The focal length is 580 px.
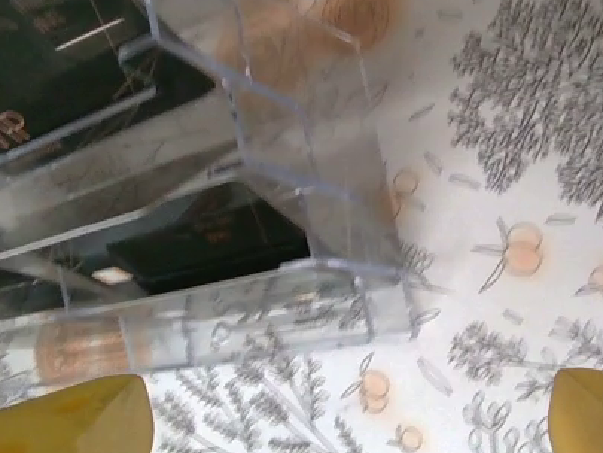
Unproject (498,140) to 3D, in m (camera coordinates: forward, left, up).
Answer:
(0.173, -0.060, 0.026)

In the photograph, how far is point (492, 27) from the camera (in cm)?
17.2

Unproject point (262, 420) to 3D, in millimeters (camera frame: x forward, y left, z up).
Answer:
(225, 14, -72)

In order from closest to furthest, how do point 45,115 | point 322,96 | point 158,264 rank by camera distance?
point 45,115 → point 158,264 → point 322,96

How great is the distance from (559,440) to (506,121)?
10.5 centimetres

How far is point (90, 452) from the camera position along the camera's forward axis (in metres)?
0.08

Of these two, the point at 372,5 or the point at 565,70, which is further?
the point at 372,5

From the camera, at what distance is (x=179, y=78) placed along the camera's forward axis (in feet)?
0.45

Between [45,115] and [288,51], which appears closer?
[45,115]

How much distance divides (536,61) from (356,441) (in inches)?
5.42

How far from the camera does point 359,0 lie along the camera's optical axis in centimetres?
19.5

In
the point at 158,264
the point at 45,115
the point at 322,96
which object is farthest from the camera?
the point at 322,96

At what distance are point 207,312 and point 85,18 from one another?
5.32 inches

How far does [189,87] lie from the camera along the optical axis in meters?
0.14

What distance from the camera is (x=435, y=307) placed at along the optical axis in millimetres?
186

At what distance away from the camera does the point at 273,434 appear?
0.22 m

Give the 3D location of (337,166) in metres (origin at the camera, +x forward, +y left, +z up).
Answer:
(0.201, -0.013, 0.021)

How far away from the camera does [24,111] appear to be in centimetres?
15.7

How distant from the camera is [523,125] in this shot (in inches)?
6.63

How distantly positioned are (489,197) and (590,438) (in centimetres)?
10.4

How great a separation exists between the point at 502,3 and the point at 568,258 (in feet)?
0.26

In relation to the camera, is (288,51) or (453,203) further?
(288,51)

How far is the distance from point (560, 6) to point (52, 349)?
0.26 meters
